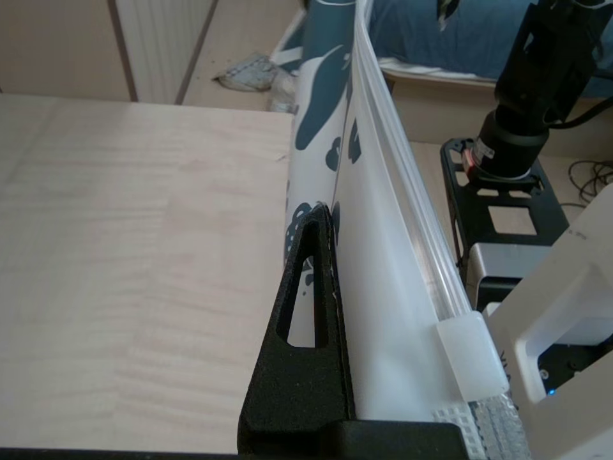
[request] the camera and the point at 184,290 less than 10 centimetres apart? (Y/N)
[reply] N
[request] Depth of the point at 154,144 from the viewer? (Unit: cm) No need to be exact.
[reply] 37 centimetres or so.
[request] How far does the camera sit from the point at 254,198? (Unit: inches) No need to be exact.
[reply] The depth is 13 inches.
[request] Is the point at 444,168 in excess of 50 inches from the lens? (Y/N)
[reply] N
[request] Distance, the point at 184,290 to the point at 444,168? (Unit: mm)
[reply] That's roughly 492 millimetres.
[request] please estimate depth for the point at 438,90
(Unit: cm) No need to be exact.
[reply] 138 centimetres or so.
